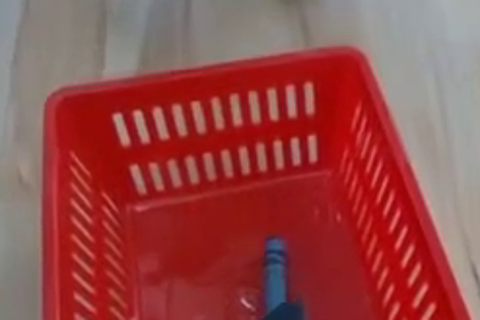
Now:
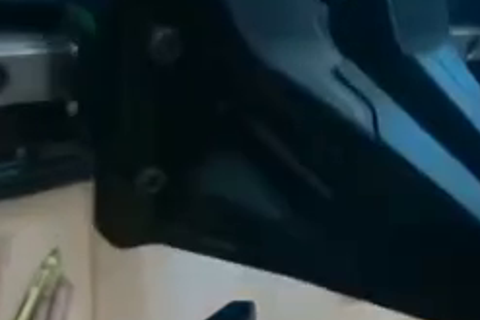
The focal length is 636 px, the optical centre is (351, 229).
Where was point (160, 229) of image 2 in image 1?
moved
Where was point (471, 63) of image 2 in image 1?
out of view
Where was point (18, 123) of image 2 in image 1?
moved
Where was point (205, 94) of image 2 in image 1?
out of view
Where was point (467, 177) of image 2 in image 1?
out of view
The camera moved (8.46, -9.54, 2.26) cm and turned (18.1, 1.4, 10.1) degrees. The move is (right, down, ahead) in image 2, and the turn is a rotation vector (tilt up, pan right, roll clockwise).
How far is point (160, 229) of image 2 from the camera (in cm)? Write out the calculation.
Match in image 1: it moved, so can't triangulate
Depth by eye ≈ 10.7 cm
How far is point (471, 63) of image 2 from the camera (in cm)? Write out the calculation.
Match in image 1: out of view, so can't triangulate
Depth by eye ≈ 16.8 cm
